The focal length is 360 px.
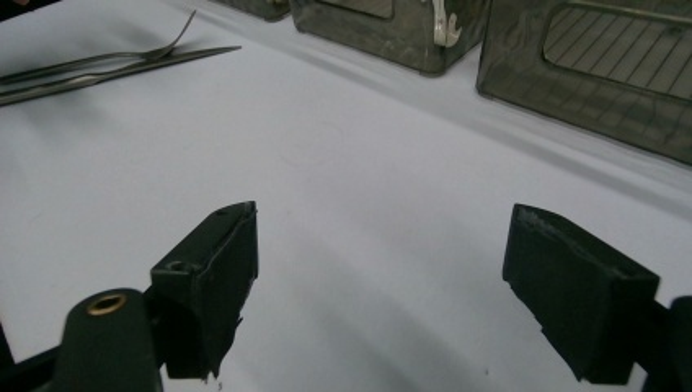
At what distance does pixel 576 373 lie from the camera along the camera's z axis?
72 millimetres

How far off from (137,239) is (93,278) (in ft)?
0.09

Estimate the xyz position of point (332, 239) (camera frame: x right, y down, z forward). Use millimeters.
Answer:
(-6, 20, 167)

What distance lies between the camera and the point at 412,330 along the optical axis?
0.14 m

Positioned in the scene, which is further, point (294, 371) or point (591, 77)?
point (591, 77)

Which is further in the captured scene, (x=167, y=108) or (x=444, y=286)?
(x=167, y=108)

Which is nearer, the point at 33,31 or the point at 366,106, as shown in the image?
the point at 366,106

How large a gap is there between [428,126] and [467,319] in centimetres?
11.3

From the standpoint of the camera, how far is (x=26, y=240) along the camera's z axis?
0.19 metres

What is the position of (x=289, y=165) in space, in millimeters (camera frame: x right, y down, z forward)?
(-31, -18, 202)

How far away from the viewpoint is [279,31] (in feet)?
1.02

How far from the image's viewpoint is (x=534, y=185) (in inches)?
6.68

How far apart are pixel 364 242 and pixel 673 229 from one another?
12.9cm

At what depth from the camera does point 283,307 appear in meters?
0.15

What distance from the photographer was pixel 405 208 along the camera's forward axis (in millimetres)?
172

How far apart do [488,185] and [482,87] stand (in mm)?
75

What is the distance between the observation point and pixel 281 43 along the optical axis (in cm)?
29.7

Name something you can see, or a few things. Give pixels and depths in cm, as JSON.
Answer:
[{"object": "fork", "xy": [129, 53], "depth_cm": 31.8}]
